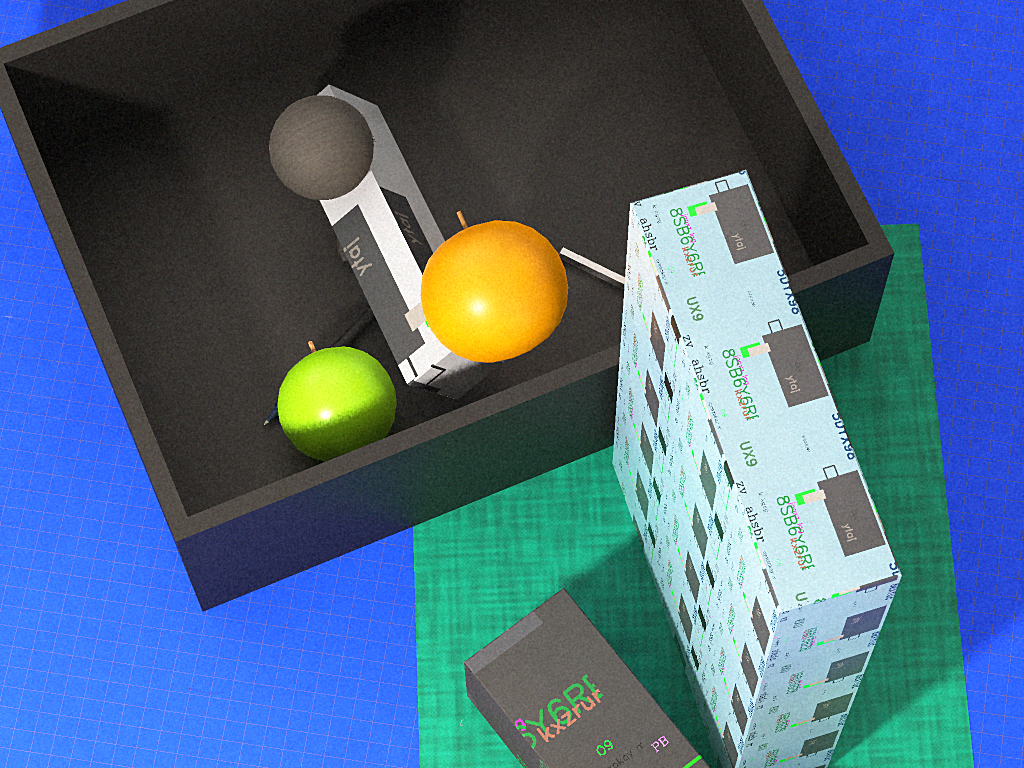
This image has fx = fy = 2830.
- What is the true 3D distance from the ball located at (321, 147) to pixel (661, 91) in metres? Leave out the unit.
= 0.2
- What is the true 3D distance from pixel (544, 414) to pixel (844, 542) in metres? Leave out the unit.
= 0.3
- What is the true 3D distance from pixel (628, 501) to the box located at (744, 481) in metres? Leave out the unit.
= 0.3
- What is the true 3D distance from pixel (64, 575) to pixel (184, 435) in metres? Leave out the unit.
= 0.1
- Which one is closer up, pixel (661, 91) or the box located at (744, 481)?
= box located at (744, 481)
- What's the depth to the ball located at (321, 147) in metres? Leave out the unit.
= 1.5
- What's the camera depth reading for pixel (227, 432) in metres? Leave out the unit.
= 1.6
